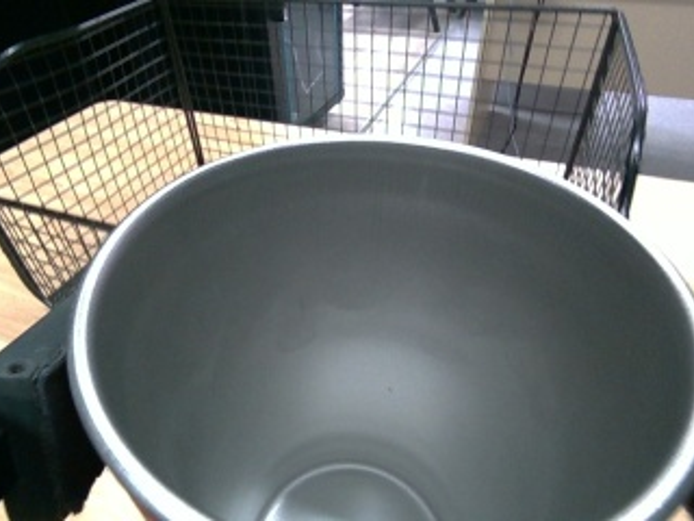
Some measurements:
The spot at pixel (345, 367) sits 5 inches from the camera.
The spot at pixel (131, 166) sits 20 inches from the camera.
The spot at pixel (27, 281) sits 12 inches from the camera.
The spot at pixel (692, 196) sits 17 inches from the camera.
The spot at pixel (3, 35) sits 43 inches from the camera.
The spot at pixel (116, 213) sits 17 inches from the camera.
